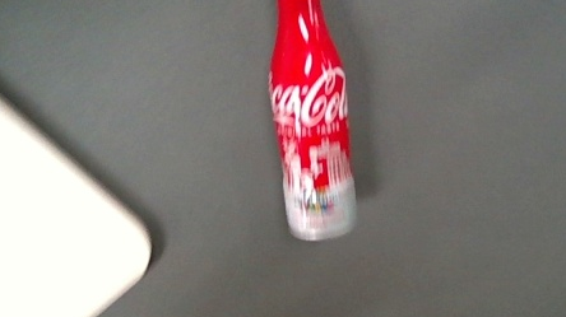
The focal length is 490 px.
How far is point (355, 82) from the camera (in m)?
0.36
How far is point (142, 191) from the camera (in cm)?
37.2
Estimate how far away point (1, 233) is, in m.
0.37
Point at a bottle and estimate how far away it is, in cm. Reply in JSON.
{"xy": [309, 103], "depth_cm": 31.5}
